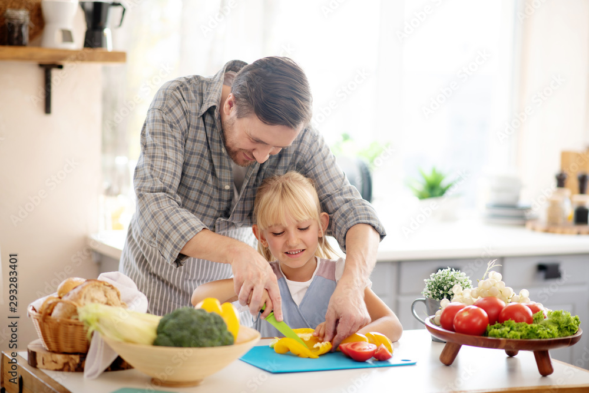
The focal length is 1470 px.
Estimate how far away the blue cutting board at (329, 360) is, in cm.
301.4
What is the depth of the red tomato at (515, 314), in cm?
299.0
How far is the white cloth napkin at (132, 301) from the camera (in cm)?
287.4
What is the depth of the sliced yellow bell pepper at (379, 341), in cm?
310.5
